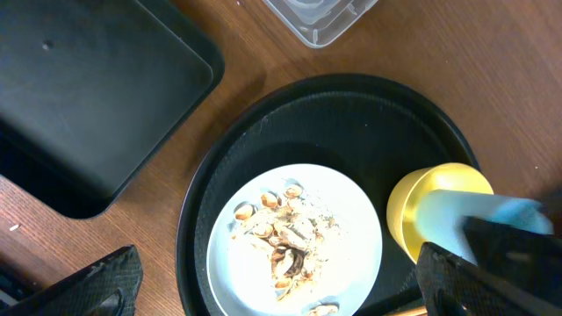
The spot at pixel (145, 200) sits 27.5 centimetres from the camera.
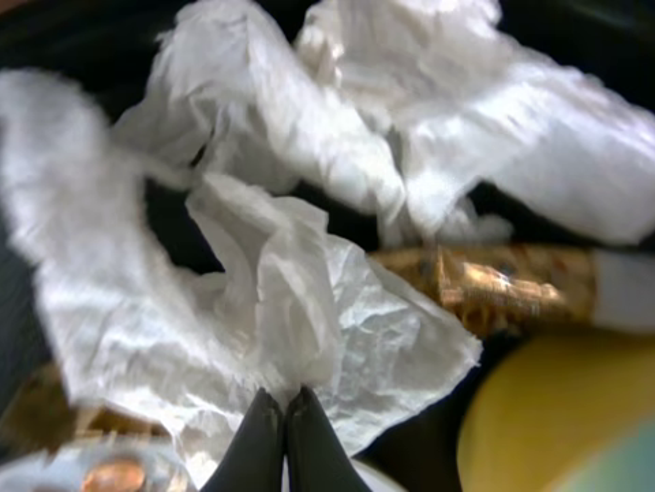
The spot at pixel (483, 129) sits 9.0 centimetres from the camera.
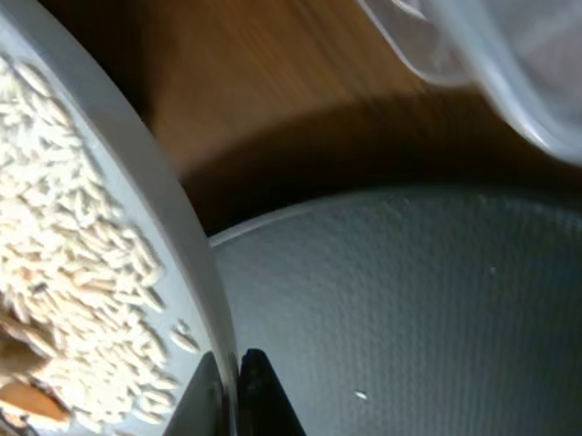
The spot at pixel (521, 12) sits 17.8 centimetres from the camera.
